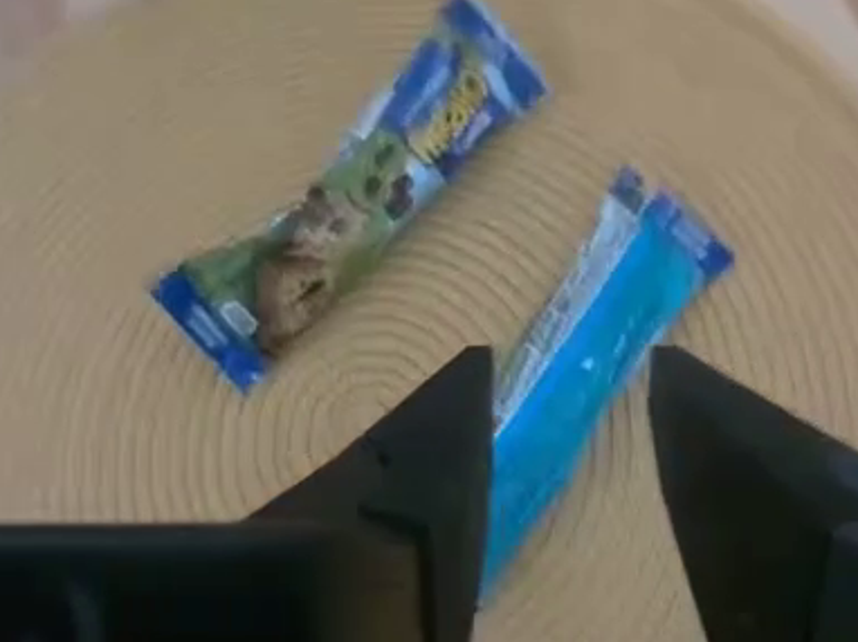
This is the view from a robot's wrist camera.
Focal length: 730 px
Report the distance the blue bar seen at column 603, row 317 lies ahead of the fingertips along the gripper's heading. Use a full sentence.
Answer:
The gripper's remaining advance to be level with the blue bar seen at column 603, row 317 is 0.085m.
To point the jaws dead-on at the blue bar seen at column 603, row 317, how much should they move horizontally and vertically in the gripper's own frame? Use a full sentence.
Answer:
The alignment correction needed for the blue bar seen at column 603, row 317 in the tool frame is 0.016m right and 0.033m down.
